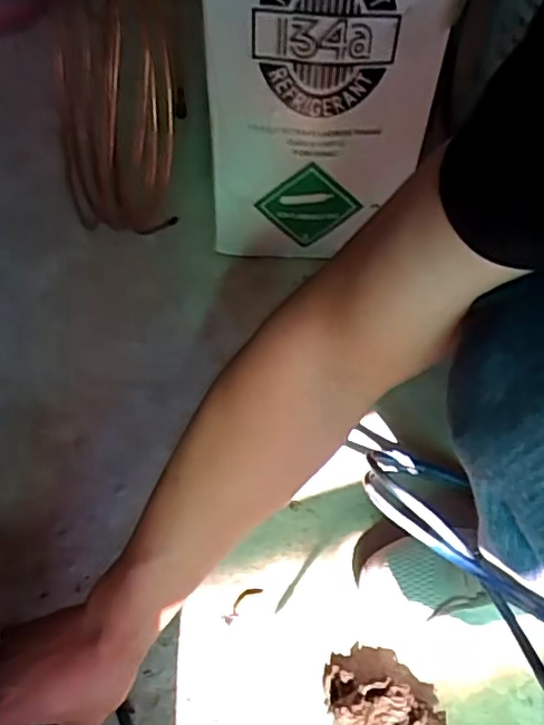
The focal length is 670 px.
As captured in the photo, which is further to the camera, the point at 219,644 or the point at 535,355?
the point at 219,644

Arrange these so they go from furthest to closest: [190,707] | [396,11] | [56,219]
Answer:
[56,219] → [396,11] → [190,707]

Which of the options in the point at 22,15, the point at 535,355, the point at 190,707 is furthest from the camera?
the point at 22,15

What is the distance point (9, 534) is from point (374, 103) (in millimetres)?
590

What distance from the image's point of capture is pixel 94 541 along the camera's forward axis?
2.160 feet

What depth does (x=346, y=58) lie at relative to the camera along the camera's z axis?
70.6cm

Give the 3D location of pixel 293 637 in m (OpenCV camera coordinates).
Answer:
(0.021, 0.263, 0.611)

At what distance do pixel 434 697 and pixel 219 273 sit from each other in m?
0.58

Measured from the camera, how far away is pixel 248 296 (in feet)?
2.80

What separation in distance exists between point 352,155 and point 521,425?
0.61 m

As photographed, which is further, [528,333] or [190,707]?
[190,707]

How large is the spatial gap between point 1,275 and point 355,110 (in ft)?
1.57

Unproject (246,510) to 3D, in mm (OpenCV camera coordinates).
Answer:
(-16, 92, 406)

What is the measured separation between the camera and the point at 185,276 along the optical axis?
872 millimetres

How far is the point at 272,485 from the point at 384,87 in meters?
0.50

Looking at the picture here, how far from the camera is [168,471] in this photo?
422 millimetres

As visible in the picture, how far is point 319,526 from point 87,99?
2.358 ft

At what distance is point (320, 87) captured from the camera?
2.392 feet

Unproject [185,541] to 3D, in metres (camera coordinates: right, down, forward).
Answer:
(-0.055, 0.114, 0.412)

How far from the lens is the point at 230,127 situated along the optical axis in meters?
0.77

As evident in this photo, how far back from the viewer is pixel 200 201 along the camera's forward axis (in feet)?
3.20

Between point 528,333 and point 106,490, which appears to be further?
point 106,490

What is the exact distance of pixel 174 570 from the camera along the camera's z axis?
0.42 meters
